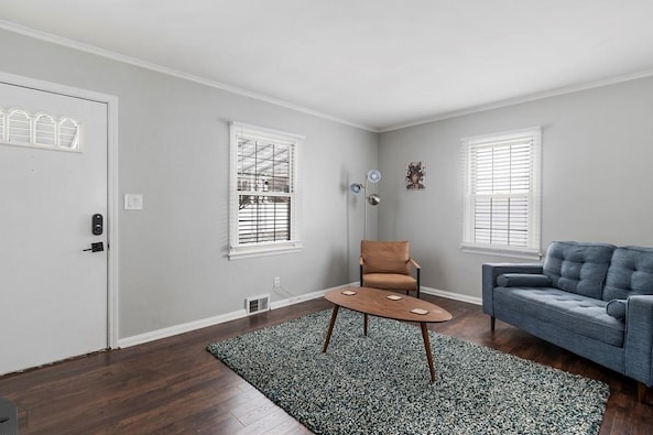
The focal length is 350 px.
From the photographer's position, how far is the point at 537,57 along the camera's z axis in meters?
3.04

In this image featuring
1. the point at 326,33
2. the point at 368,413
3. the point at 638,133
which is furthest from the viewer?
the point at 638,133

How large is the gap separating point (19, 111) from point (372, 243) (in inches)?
148

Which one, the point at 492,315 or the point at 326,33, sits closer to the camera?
the point at 326,33

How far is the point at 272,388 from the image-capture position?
7.68 ft

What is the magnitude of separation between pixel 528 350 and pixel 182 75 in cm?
400

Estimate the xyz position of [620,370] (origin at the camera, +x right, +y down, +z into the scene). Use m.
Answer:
(1.98, 1.03, 2.43)

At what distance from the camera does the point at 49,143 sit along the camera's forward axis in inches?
104

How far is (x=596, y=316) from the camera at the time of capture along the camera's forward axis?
8.57 feet

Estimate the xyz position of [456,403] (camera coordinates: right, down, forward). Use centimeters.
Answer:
(80, 116, 220)

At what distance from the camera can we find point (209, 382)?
2.43 metres

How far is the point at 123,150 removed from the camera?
9.78 ft

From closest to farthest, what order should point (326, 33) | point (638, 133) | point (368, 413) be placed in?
point (368, 413) → point (326, 33) → point (638, 133)

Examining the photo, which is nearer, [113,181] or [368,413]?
[368,413]

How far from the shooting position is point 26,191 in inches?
100.0

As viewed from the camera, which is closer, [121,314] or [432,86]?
[121,314]

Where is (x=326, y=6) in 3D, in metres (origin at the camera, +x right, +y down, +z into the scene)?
(0.00, -1.38, 2.29)

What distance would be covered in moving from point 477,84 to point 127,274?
12.6 ft

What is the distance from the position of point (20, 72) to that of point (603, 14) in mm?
4120

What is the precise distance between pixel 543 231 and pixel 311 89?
3011 millimetres

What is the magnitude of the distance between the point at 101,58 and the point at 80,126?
0.60 meters

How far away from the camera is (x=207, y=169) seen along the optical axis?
353 centimetres

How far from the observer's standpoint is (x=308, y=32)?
8.53 ft
